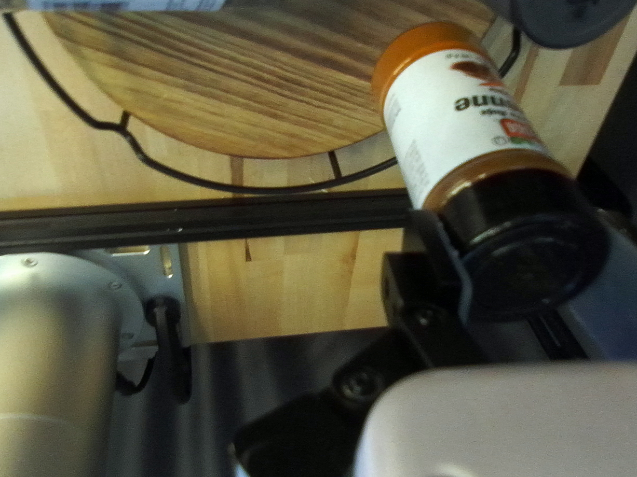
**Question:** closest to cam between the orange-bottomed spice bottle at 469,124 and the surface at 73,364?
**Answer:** the orange-bottomed spice bottle at 469,124

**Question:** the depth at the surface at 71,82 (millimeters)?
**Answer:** approximately 288 mm

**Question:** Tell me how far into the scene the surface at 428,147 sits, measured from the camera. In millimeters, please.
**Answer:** approximately 167 mm

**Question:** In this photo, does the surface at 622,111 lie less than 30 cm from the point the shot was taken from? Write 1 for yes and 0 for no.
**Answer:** 0

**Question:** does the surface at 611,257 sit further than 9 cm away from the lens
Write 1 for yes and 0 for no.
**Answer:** 1

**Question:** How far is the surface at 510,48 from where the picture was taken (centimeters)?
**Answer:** approximately 31.1 cm

